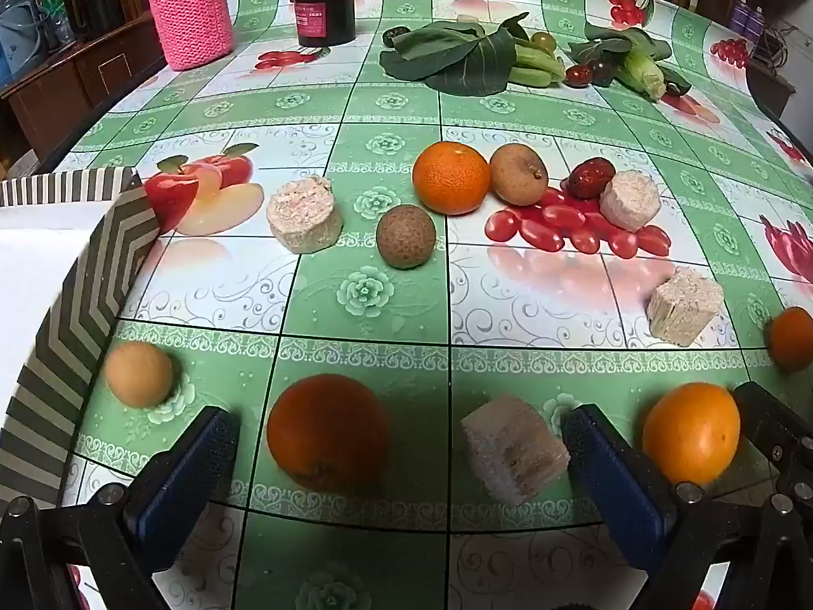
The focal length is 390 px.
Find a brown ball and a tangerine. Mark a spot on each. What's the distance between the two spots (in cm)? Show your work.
Brown ball: pixel (406, 237), depth ≈ 13.5 cm
Tangerine: pixel (451, 177), depth ≈ 14.8 cm
Gap in the image plane ≈ 3.2 cm
Depth gap = 14.8 - 13.5 = 1.3 cm
Total distance = √(gap in the image plane² + depth gap²) = √(3.2² + 1.3²) = 3.5 cm
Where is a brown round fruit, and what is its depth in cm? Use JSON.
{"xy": [519, 174], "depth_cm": 15.0}
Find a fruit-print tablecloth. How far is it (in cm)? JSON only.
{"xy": [356, 578], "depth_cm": 8.4}
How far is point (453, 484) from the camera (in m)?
0.101
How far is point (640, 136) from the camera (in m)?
0.218
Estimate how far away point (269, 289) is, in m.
0.142
